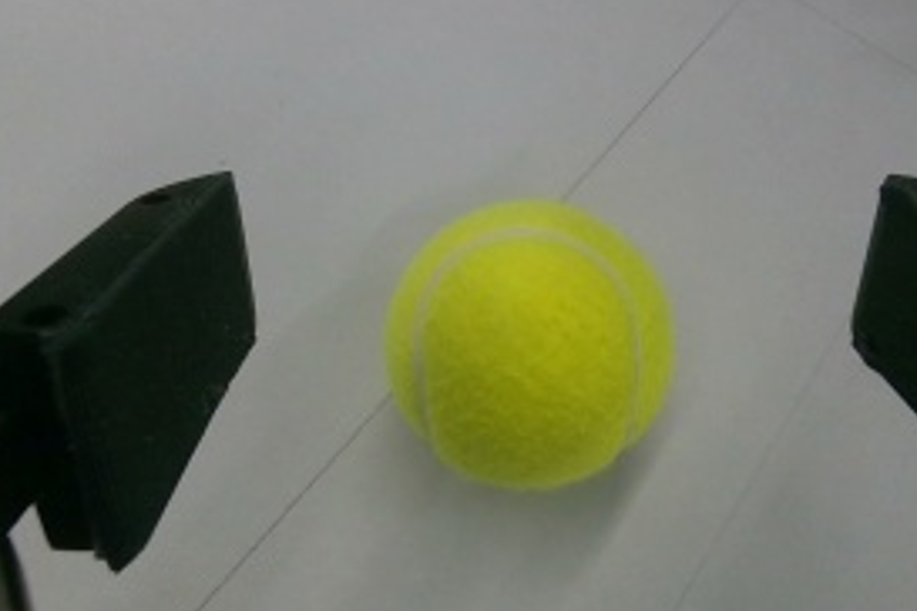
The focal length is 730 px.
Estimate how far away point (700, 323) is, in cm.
21.8
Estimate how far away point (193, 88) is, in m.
0.233
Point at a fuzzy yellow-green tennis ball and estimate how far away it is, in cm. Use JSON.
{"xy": [529, 313], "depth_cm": 14.4}
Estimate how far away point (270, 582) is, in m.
0.174
